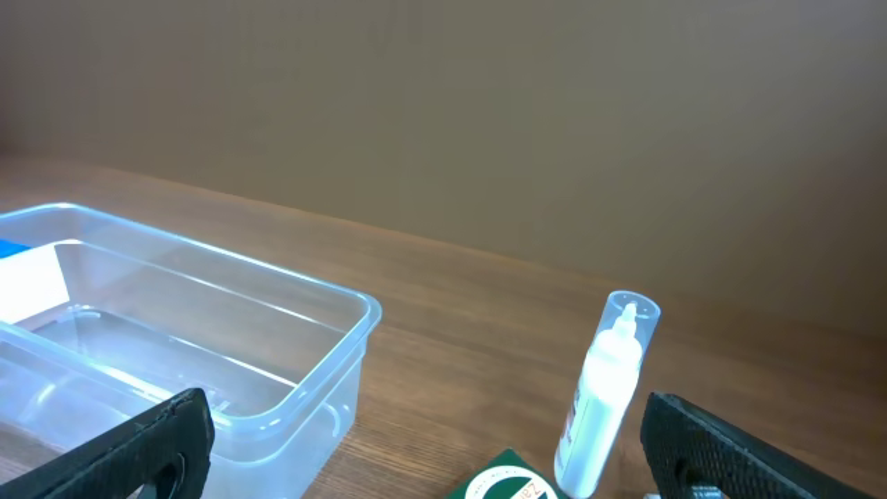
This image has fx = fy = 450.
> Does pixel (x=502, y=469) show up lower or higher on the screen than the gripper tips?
Pixel (x=502, y=469) is lower in the picture.
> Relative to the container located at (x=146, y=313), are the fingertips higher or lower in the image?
In the image, the fingertips appear lower than the container located at (x=146, y=313).
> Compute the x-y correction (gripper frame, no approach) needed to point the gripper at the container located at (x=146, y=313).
It's 26.3cm to the left and 14.7cm down.
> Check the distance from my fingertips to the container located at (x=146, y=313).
Around 40.0cm to the container located at (x=146, y=313).
